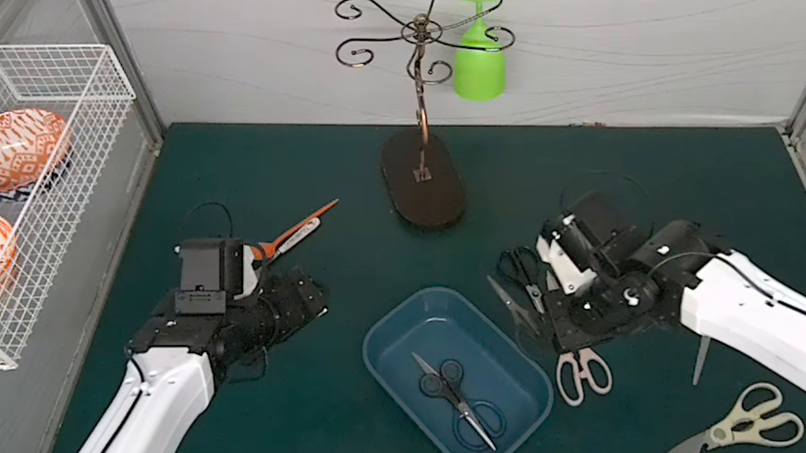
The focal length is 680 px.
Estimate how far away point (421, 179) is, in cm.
114.6
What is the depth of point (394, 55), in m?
0.87
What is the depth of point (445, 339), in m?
0.96
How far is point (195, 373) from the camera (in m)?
0.57
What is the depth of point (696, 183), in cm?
115.3
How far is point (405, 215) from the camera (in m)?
1.09
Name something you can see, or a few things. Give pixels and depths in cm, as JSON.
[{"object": "blue handled scissors", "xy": [478, 426], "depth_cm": 87.1}, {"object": "black scissors large", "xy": [465, 413], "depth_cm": 88.3}, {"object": "red patterned bowl", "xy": [4, 155], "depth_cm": 73.9}, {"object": "copper cup holder stand", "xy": [423, 175], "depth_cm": 114.7}, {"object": "cream handled kitchen scissors", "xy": [689, 447], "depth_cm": 86.6}, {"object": "green plastic goblet", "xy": [478, 61], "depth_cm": 100.7}]
